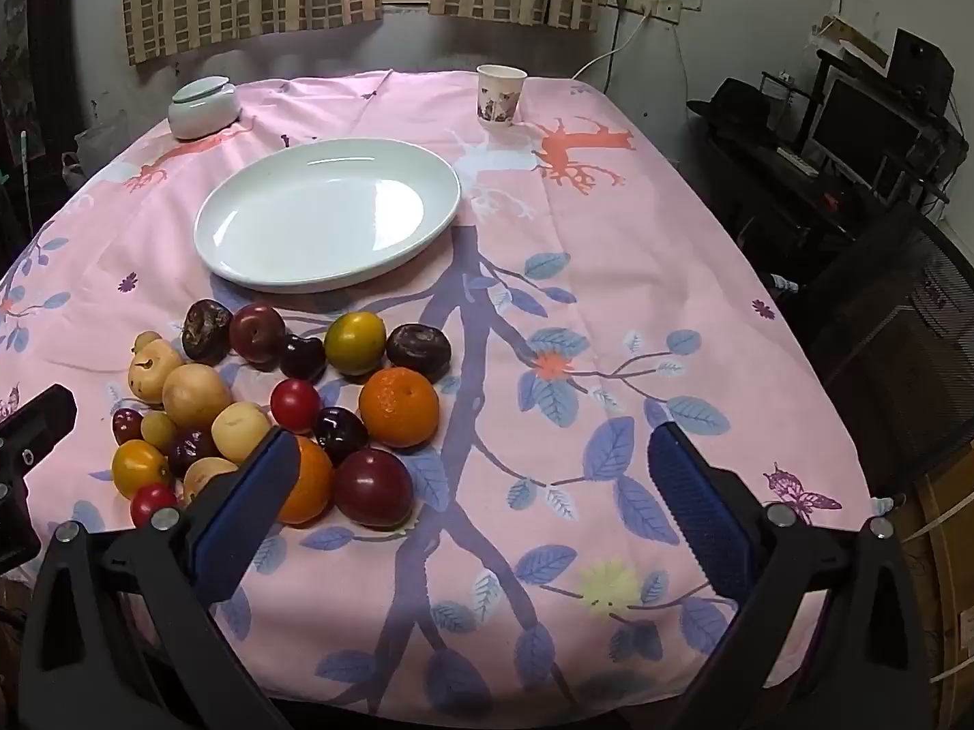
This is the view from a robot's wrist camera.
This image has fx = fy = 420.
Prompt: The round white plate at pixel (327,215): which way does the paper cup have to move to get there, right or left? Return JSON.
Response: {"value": "left"}

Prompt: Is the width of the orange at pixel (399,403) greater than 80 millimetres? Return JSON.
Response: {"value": false}

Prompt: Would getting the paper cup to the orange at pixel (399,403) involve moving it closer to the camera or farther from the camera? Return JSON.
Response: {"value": "closer"}

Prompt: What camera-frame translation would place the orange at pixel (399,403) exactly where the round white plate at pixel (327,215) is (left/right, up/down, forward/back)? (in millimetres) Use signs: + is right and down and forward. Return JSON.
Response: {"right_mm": -103, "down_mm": -140, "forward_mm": 166}

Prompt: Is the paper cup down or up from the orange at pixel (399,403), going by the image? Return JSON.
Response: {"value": "up"}

